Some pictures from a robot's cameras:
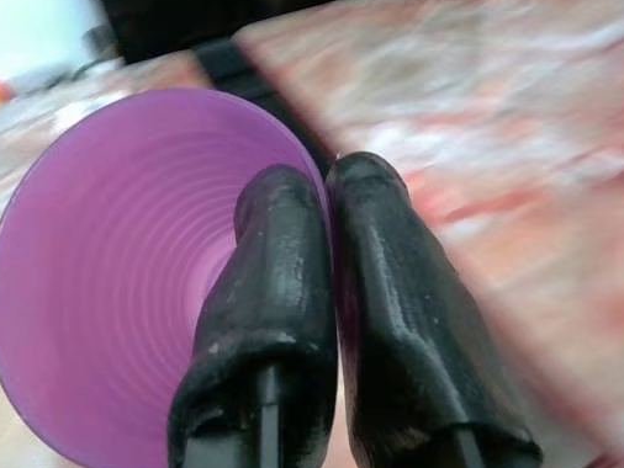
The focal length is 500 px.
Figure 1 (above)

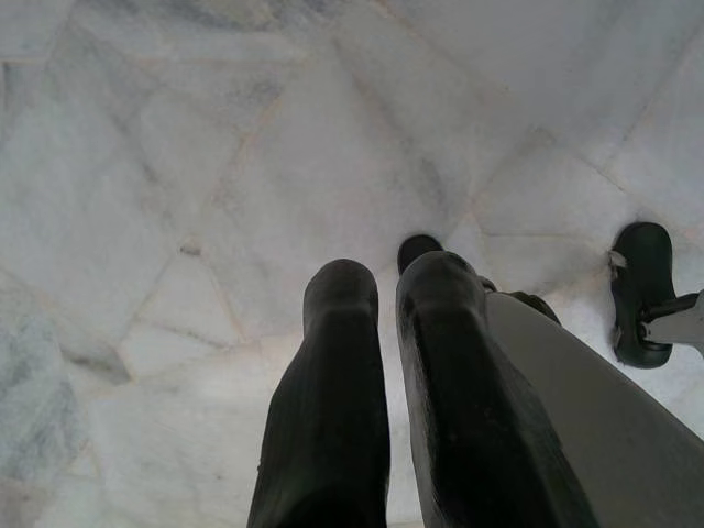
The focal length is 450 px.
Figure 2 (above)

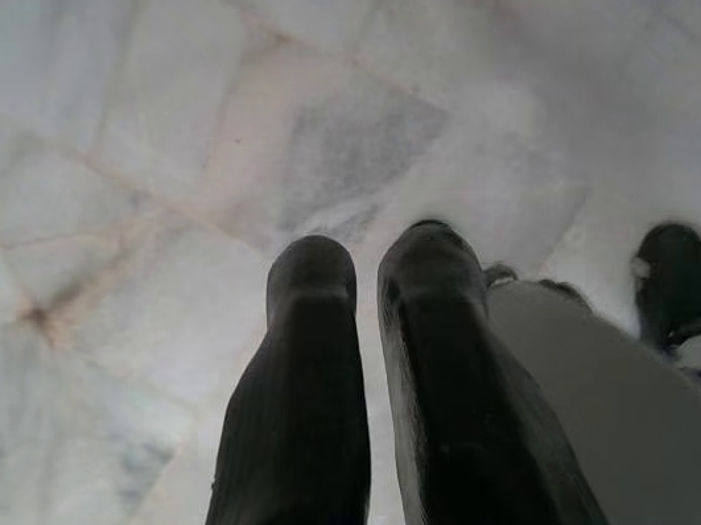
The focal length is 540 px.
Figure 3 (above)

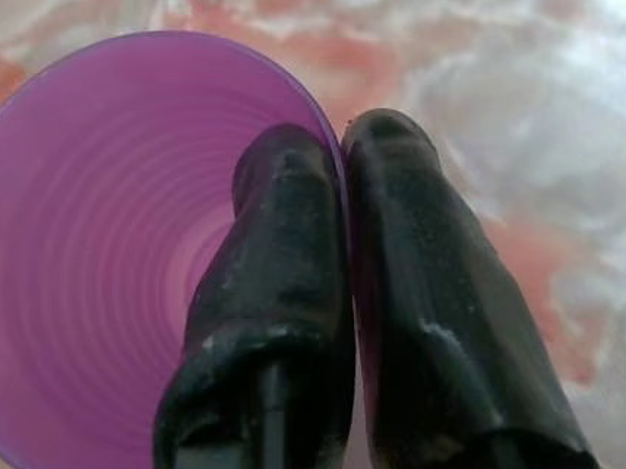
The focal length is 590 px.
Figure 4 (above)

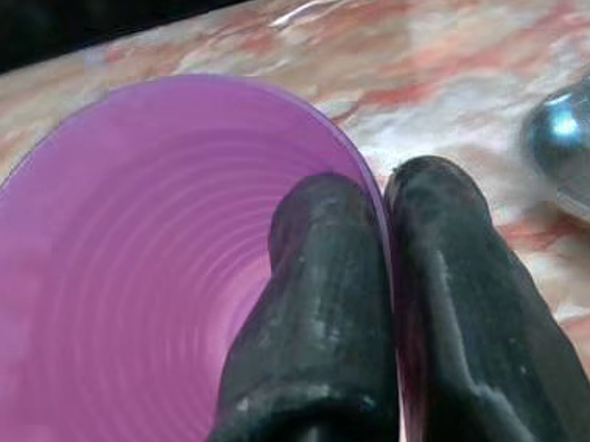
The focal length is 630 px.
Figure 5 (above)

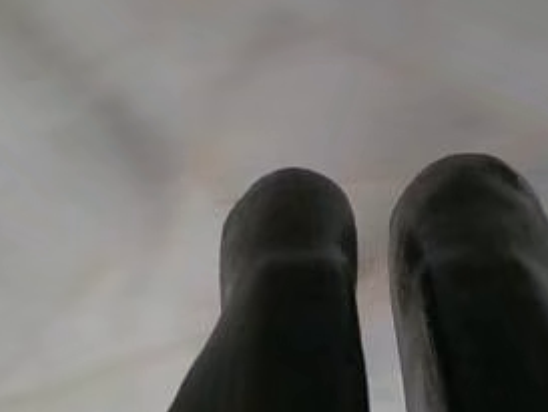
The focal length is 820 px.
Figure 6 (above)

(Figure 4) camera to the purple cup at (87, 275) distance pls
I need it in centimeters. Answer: 13.2 centimetres or so.
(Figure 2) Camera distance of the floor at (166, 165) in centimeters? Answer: 61.9 centimetres, roughly.
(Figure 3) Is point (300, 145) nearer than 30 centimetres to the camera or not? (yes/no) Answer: no
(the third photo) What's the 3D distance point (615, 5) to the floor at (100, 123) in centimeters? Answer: Somewhere around 60.3 centimetres.
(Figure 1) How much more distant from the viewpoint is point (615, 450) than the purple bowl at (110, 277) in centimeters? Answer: Estimated 5.5 centimetres.
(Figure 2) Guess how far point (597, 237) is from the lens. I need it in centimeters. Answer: 56.9 centimetres from the camera.
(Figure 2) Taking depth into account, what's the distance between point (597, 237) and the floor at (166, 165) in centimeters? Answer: 58.3 centimetres or so.
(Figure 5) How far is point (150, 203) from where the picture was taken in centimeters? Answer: The depth is 13.3 centimetres.
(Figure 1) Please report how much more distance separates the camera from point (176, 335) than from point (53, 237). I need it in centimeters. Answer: By about 2.8 centimetres.
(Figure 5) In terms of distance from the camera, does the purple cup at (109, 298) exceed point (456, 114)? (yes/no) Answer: no
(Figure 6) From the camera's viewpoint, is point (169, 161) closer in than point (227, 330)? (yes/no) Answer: no
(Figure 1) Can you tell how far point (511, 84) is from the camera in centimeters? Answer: Close to 44.2 centimetres.
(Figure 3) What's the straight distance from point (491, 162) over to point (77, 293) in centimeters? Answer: Somewhere around 52.7 centimetres.
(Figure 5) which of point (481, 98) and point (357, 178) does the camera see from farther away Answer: The more distant is point (481, 98).
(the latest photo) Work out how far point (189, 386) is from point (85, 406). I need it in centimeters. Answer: Just about 63.2 centimetres.
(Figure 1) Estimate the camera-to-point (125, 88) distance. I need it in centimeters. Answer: About 69.7 centimetres from the camera.
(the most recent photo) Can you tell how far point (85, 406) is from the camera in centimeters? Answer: Its depth is about 67.0 centimetres.
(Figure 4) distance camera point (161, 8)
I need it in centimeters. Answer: It's 29.8 centimetres away.
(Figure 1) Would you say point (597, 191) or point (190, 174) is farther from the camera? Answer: point (597, 191)
